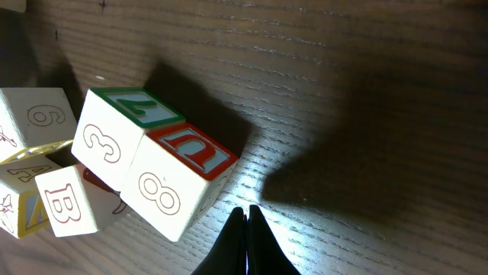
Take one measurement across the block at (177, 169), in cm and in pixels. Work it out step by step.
True size ≈ 4.0 cm
Opposite edges: (144, 218), (203, 133)
Apparent size = √((203 - 144)² + (218 - 133)²) = 103 px
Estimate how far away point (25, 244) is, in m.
0.18
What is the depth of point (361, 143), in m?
0.09
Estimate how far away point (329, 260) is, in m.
0.10
